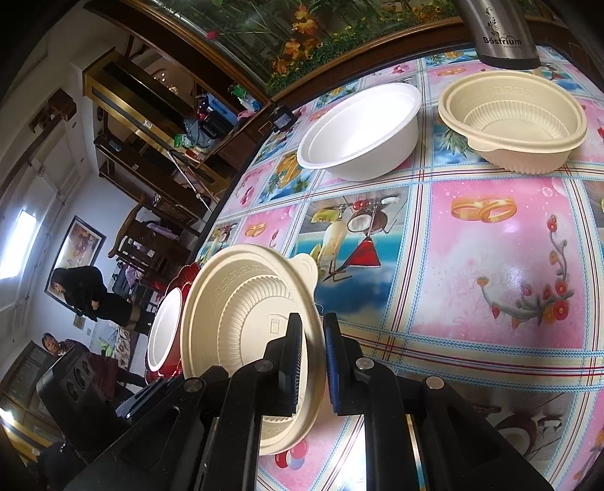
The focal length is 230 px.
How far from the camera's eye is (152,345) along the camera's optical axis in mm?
299

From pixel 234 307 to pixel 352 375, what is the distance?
142mm

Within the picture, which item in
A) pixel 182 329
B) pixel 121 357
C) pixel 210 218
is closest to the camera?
pixel 182 329

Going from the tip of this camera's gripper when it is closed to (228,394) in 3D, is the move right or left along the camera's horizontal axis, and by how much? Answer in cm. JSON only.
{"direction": "left", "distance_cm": 2.6}

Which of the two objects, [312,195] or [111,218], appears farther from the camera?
[111,218]

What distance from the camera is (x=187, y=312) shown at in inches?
7.05

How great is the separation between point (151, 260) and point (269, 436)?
11.143 ft

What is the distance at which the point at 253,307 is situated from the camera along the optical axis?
0.617 ft

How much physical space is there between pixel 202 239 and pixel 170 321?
0.780 ft

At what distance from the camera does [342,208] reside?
0.760 feet

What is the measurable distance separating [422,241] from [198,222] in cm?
349.7

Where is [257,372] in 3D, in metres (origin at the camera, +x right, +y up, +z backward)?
(-0.018, -0.039, -0.072)

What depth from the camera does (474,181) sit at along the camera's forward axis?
5.73 inches

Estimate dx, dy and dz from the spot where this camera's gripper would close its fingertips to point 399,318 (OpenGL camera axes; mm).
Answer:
(60, -2, -14)

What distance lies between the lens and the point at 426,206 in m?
0.168

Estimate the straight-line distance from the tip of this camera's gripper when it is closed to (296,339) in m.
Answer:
0.036

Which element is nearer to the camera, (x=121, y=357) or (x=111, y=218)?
(x=121, y=357)

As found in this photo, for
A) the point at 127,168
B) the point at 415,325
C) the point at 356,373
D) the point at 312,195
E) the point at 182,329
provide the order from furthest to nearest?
the point at 127,168 → the point at 312,195 → the point at 182,329 → the point at 415,325 → the point at 356,373

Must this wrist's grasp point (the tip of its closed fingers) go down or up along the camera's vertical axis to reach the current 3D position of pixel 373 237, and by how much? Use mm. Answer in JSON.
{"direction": "up", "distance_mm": 56}

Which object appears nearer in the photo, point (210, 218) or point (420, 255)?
point (420, 255)

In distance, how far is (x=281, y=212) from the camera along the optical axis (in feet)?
1.017

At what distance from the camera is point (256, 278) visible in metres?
0.178

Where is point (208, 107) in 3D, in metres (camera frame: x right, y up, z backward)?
(-0.781, 1.194, -1.408)

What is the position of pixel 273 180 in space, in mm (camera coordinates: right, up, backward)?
(-62, 141, -391)

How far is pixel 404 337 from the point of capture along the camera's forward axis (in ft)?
0.443

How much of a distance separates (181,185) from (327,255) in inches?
158.63

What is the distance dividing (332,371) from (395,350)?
77mm
